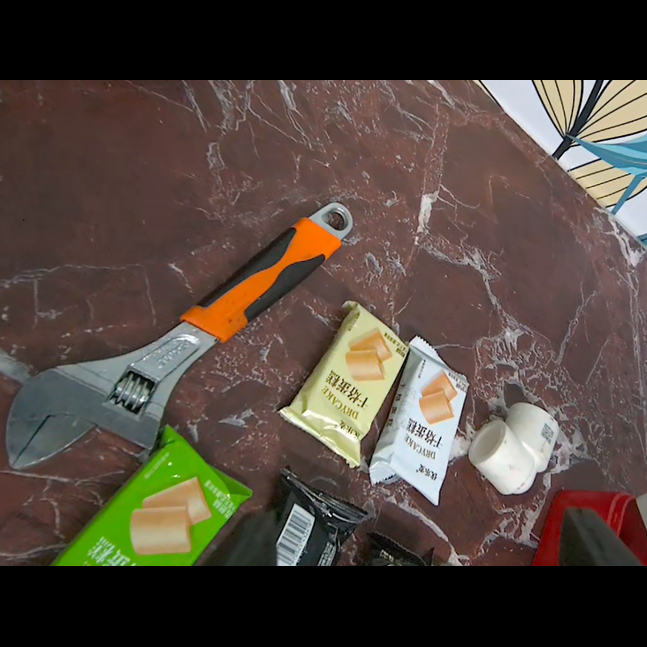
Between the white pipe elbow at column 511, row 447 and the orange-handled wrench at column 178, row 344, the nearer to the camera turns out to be the orange-handled wrench.
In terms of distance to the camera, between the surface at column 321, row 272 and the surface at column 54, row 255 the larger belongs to the surface at column 321, row 272.
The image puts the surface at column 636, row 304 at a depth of 473 mm.
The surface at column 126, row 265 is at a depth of 264 mm.
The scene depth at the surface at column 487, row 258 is 381 mm.
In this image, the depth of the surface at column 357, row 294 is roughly 321 mm.
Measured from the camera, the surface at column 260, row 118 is 311 mm away.
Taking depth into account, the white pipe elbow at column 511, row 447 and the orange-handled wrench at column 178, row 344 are 214 mm apart.
